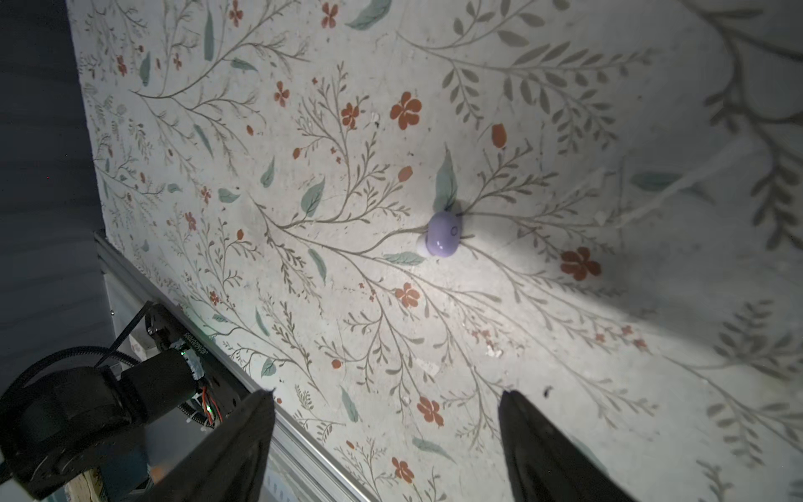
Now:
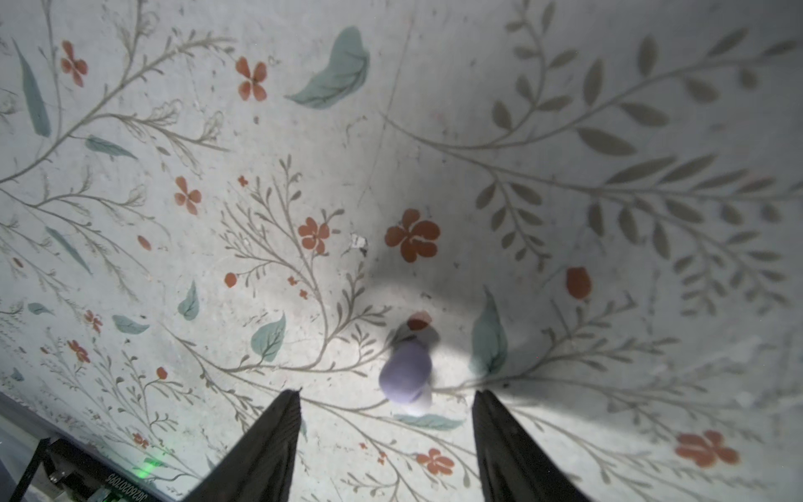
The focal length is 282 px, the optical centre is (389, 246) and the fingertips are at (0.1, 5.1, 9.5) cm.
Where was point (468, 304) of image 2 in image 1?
[435, 158]
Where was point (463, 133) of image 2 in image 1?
[437, 39]
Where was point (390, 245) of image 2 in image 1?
[393, 118]
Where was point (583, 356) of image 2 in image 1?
[502, 192]
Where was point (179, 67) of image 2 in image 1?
[292, 11]
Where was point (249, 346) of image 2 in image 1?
[299, 205]
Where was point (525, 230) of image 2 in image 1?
[469, 100]
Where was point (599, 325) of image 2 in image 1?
[511, 166]
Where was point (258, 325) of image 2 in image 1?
[307, 187]
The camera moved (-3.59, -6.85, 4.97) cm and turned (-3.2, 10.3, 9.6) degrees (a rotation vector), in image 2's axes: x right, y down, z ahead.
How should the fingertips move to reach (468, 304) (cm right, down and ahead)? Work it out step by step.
Same point in image 1: (435, 158)
Lens distortion: small
Corrected for the turn = (435, 158) rotated by (3.2, -10.3, -9.6) degrees = (368, 139)
Disparity in y = 139 − 304 = -165 px
Pixels from centre = 139 − 246 = -107 px
Depth = (focal length × move down − pixels from centre × move ahead) ÷ disparity = (282 × (-6.85) − (-107) × 4.97) ÷ (-165) = (-1931.7 − (-531.79)) ÷ (-165) = -1399.91 ÷ (-165) = 8.5 cm
Right of the camera = (x − centre x) × depth ÷ focal length = (468 − 389) × 8.5 ÷ 282 = 2.4 cm
Down from the camera = (y − centre y) × depth ÷ focal length = (304 − 246) × 8.5 ÷ 282 = 1.7 cm
Offset = (right, down, depth) − fingertips = (2.4, 1.7, 8.5) − (0.1, 5.1, 9.5) = (2.3, -3.4, -1.0) cm
Between the fingers? no
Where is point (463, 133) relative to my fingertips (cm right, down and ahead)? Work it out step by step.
Same point in image 1: (437, 39)
Lens distortion: small, but non-square pixels can throw off triangulation
Depth ≈ 7.5 cm
Right of the camera ≈ 2.0 cm
Down from the camera ≈ -2.8 cm
Offset = (right, down, depth) − fingertips = (2.0, -2.8, 7.5) − (0.1, 5.1, 9.5) = (1.9, -7.9, -2.0) cm
Between the fingers? no
